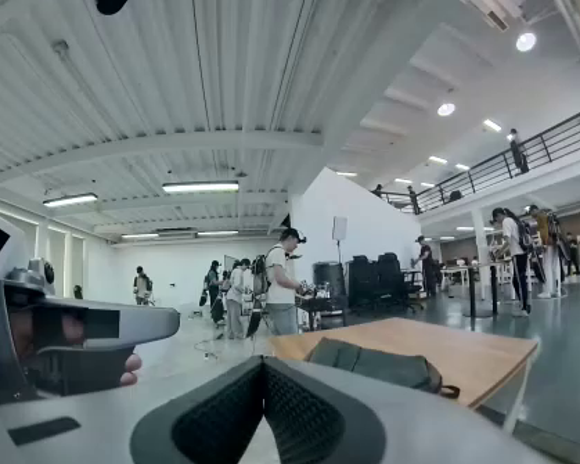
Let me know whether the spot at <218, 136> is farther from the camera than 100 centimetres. yes
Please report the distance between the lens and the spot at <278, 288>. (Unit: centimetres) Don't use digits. two hundred one centimetres
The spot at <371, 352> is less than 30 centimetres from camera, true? no
